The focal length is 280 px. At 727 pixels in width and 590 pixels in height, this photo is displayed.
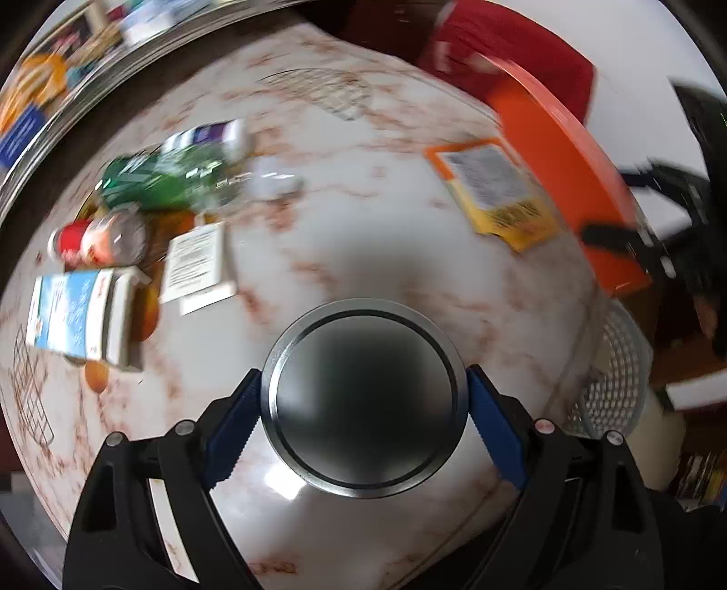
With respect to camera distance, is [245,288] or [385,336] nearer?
[385,336]

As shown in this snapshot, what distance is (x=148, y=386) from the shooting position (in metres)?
0.197

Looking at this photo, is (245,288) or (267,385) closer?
(267,385)

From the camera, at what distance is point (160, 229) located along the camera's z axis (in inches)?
9.67

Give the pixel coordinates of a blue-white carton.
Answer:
(77, 313)

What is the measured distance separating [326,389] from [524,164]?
1.255ft

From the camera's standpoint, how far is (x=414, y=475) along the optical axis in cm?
9.7

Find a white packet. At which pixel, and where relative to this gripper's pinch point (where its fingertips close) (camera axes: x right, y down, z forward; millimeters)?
(200, 263), offset (-141, -63, 86)

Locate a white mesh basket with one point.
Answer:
(614, 377)

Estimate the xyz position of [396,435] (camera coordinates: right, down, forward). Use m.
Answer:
(0.014, 0.056, 0.101)

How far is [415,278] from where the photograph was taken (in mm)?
246

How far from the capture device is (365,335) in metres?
0.110

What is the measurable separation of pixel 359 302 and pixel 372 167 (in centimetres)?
22.3

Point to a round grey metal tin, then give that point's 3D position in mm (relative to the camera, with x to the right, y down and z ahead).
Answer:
(364,413), at (1, 47, 103)

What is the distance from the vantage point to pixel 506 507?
18.0 centimetres

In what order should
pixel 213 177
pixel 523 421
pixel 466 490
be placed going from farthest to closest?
pixel 213 177 → pixel 466 490 → pixel 523 421

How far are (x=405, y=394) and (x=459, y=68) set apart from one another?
929mm

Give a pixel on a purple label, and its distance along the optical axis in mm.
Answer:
[214, 136], 231 mm

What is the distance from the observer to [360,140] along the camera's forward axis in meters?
0.296

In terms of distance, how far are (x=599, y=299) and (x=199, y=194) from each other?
1.489 ft

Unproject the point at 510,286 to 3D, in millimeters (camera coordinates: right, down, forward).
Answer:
(148, -9, 250)

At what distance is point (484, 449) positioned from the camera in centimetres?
20.1

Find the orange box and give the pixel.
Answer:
[568,182]
